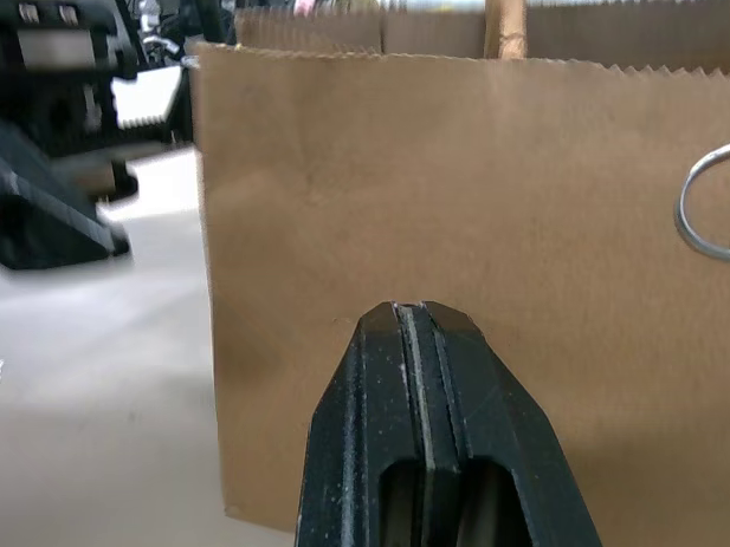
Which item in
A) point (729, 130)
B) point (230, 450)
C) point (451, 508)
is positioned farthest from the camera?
point (230, 450)

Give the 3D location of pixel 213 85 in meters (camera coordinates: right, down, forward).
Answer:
(-0.033, -0.041, 0.100)

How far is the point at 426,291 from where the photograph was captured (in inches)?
3.97

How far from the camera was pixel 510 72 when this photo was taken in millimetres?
91

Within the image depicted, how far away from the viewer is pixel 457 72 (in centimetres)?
9.2

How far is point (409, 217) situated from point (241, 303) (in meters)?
0.04

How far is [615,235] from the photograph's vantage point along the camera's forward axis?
0.300 feet

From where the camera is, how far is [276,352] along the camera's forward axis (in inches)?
4.42

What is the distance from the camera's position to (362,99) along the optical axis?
9.7cm

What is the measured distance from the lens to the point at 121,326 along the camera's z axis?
0.778ft

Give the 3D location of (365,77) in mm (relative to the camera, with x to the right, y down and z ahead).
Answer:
(0, -41, 96)

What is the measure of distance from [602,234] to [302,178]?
0.207 ft

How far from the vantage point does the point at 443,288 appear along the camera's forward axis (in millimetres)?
100

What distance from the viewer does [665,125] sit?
0.294ft

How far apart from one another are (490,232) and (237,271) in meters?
0.06

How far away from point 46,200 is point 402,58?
0.08m

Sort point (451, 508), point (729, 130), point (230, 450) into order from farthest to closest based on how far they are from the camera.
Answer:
point (230, 450)
point (729, 130)
point (451, 508)

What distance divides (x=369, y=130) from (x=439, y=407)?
0.06 metres

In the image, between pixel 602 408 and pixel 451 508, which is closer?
pixel 451 508

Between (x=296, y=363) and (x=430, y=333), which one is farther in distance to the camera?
(x=296, y=363)

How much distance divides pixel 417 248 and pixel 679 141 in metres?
0.06

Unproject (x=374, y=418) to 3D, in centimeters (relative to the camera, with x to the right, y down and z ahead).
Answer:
(0.1, 1.9, 6.0)

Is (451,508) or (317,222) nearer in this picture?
(451,508)
